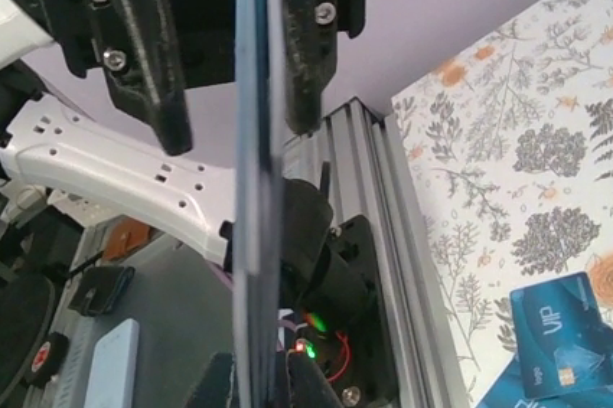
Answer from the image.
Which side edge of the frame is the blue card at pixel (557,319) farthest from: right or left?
Left.

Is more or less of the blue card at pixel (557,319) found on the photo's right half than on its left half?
More.

